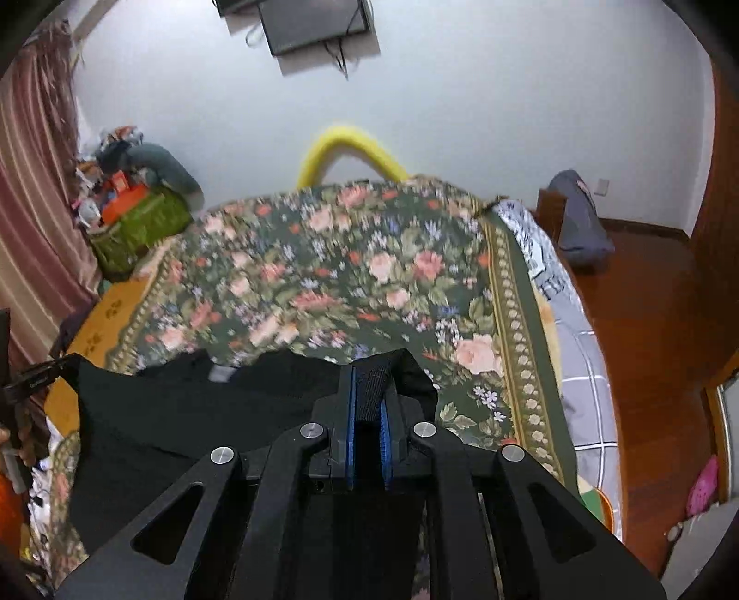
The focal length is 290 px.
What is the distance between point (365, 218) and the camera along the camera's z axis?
464 millimetres

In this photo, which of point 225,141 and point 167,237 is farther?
point 167,237

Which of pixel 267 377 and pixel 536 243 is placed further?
pixel 536 243

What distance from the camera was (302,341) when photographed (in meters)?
0.284

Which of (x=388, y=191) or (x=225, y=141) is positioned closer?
(x=388, y=191)

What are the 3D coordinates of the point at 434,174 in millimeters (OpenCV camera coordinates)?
(330, -588, 1147)

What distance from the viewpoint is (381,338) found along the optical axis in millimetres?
278

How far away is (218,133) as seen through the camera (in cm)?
108.6

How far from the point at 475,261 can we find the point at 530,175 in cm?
105.3

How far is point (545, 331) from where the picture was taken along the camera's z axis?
0.290m

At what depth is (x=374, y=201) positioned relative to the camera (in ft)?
1.562

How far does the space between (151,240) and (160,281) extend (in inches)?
36.99

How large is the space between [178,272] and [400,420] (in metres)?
0.605

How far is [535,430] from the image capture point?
193 mm

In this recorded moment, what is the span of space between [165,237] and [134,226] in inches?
8.61

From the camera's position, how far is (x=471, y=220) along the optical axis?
39.9 cm

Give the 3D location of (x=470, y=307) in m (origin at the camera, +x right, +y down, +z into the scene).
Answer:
(0.133, 0.001, 0.330)

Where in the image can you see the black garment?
[194,416]

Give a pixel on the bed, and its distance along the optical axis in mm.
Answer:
[370,286], 416 mm
